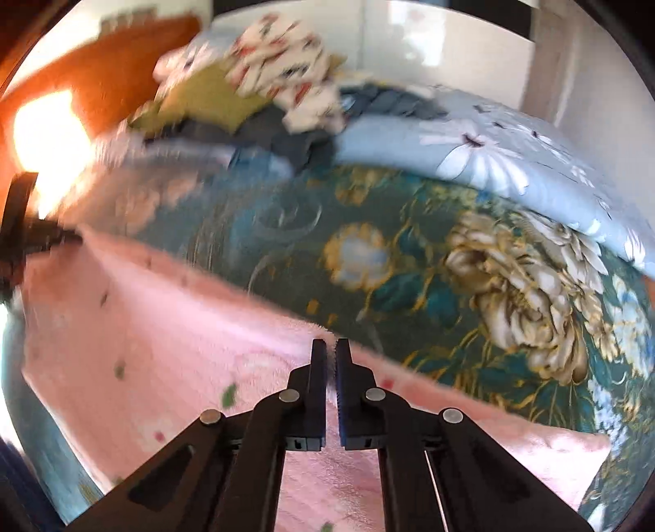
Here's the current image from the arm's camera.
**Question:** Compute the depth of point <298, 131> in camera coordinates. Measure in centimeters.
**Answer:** 29.1cm

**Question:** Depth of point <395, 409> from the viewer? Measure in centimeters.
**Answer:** 6.9cm

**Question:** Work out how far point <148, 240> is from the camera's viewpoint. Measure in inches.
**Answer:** 11.0in

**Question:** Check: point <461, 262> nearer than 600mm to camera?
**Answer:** yes

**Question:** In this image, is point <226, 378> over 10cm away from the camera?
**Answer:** yes

